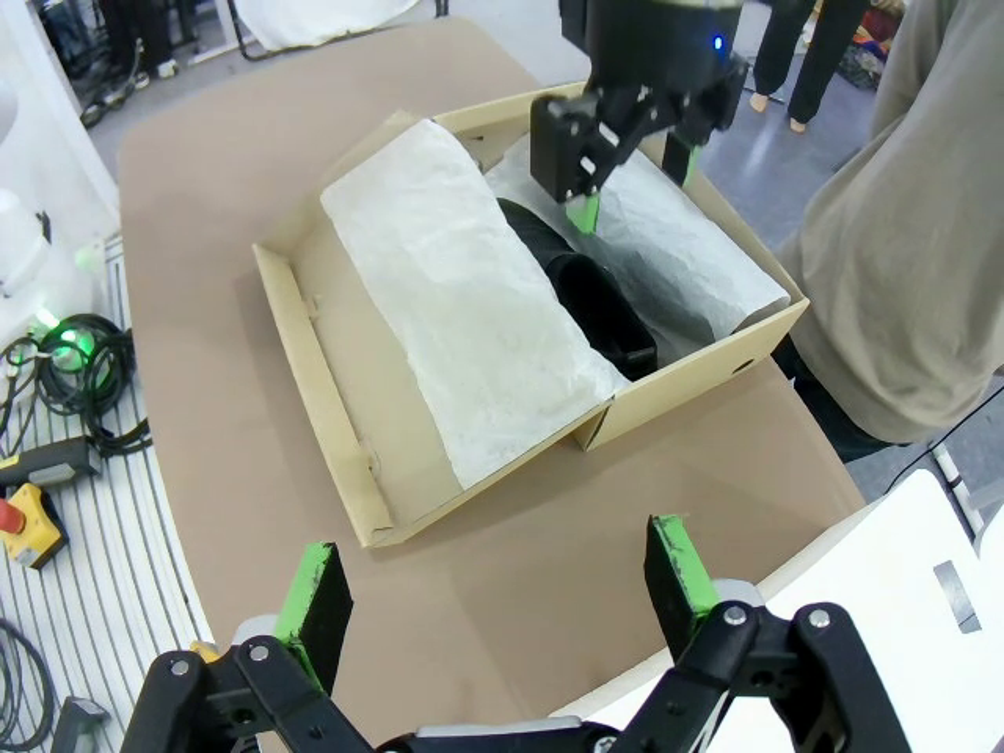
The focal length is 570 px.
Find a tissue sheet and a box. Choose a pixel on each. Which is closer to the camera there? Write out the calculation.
Tissue sheet: pixel (504, 364), depth ≈ 42.8 cm
Box: pixel (371, 419), depth ≈ 49.7 cm
Compare the depths: 42.8 < 49.7
Closer to the camera: tissue sheet
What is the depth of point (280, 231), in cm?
53.9
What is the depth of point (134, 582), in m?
0.544
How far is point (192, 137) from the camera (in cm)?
67.3
